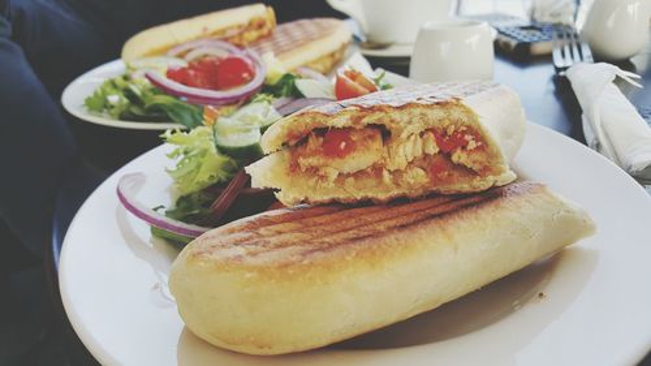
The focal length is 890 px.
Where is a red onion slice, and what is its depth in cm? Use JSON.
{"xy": [212, 94], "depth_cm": 57.1}
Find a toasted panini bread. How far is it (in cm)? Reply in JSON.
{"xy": [361, 265], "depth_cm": 35.3}
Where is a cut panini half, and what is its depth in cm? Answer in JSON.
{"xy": [395, 145], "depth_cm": 40.9}
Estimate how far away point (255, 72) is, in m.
0.597
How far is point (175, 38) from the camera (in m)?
0.680
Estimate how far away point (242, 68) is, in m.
0.595
